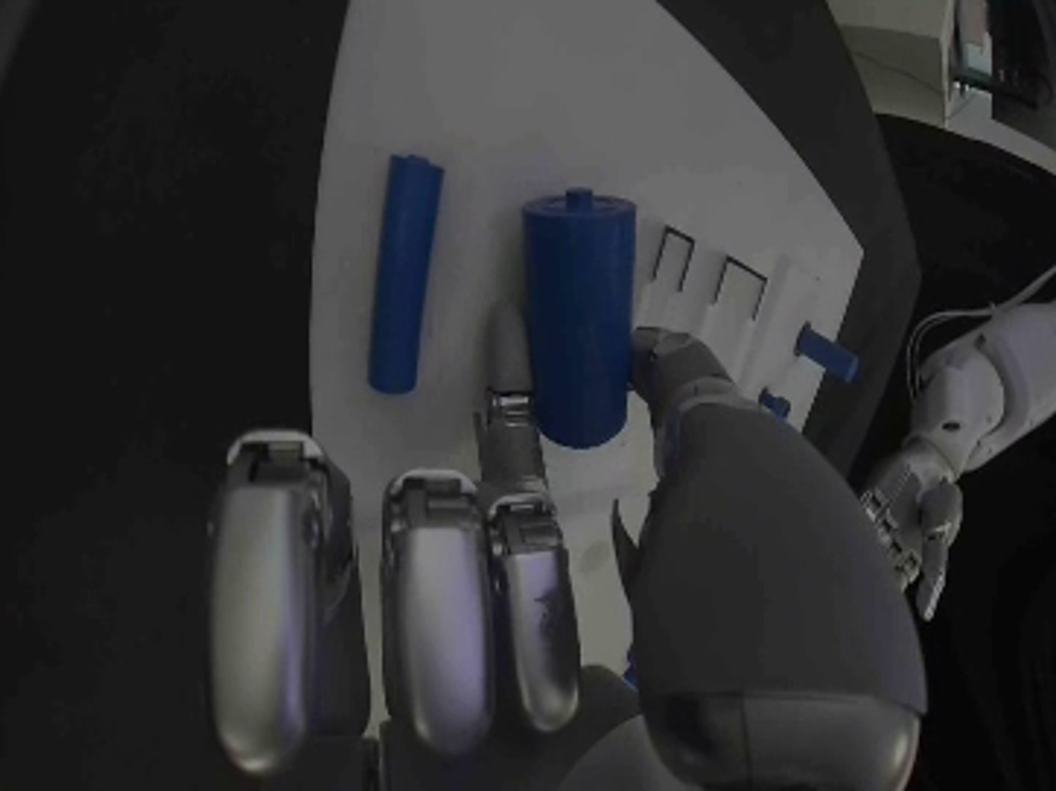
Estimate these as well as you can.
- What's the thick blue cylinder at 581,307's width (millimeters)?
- approx. 33 mm
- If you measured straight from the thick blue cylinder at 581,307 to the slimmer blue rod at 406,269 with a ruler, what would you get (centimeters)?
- approx. 4.9 cm
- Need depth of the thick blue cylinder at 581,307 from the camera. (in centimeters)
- approx. 10.9 cm
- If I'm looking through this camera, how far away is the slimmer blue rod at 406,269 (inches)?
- approx. 3.6 in
